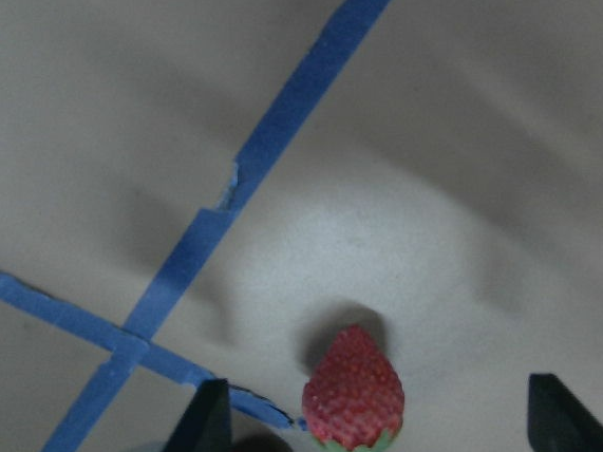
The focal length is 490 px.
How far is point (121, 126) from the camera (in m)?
0.127
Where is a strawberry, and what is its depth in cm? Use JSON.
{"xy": [352, 398], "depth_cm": 14.0}
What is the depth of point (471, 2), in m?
0.123
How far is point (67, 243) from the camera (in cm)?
13.8
